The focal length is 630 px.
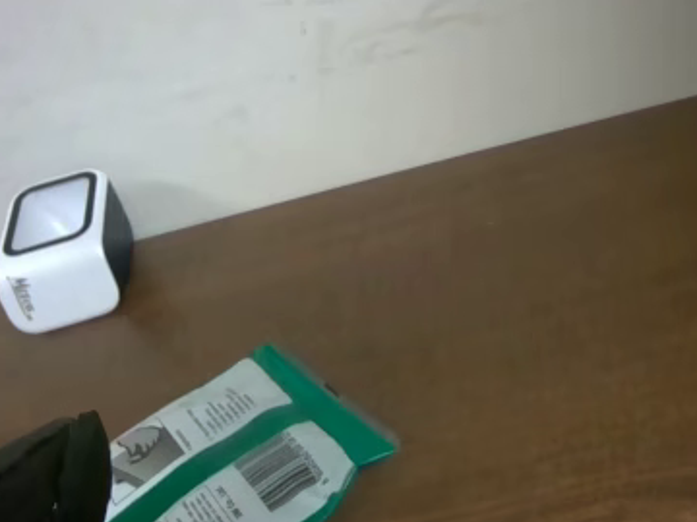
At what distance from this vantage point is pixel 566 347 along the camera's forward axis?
357 millimetres

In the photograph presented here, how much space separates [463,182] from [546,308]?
0.697 ft

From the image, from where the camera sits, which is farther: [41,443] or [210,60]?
[210,60]

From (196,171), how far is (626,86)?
0.433 meters

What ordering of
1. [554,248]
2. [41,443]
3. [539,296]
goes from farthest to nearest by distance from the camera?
1. [554,248]
2. [539,296]
3. [41,443]

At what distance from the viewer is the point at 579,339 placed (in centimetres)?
36.0

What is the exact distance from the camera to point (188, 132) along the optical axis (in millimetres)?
606

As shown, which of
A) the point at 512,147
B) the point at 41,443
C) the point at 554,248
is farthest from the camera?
the point at 512,147

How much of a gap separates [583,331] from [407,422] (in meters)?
0.118

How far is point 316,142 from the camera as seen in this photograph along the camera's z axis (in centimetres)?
61.4

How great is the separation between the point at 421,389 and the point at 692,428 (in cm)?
14.2

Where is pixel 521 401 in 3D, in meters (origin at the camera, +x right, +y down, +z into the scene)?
(0.093, 0.075, 0.333)

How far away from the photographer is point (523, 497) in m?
0.285

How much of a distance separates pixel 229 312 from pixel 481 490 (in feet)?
0.851

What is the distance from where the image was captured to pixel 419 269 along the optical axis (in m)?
0.470

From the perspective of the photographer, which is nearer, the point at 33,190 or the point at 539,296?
the point at 539,296

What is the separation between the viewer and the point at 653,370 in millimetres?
324

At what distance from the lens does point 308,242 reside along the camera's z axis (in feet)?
1.822

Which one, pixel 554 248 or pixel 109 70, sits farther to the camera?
pixel 109 70

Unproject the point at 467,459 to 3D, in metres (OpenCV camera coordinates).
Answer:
(0.060, 0.098, 0.312)

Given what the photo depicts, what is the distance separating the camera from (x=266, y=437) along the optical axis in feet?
1.107

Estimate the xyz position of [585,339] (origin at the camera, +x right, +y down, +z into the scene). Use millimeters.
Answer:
(139, 46, 358)

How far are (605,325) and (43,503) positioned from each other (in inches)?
13.26
